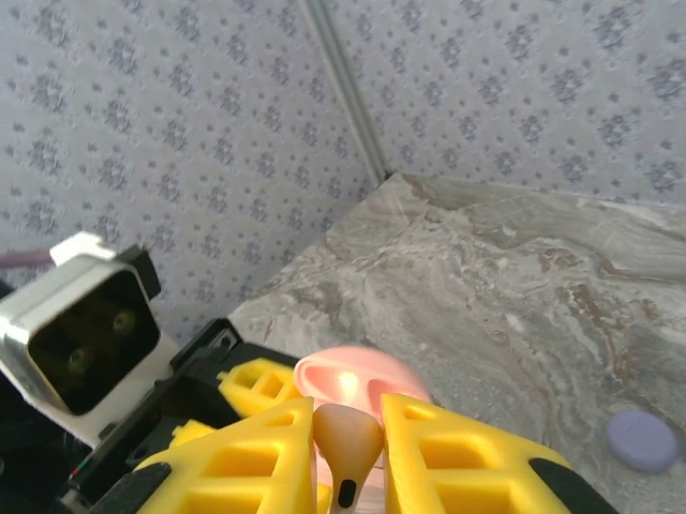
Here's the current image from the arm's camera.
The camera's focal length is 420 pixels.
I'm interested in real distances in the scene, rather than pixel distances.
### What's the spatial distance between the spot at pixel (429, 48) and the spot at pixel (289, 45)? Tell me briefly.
About 263mm.

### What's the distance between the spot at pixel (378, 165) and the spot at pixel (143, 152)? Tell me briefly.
Best guess: 497mm.

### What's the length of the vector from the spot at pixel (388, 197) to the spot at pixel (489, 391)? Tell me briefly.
Just about 490mm.

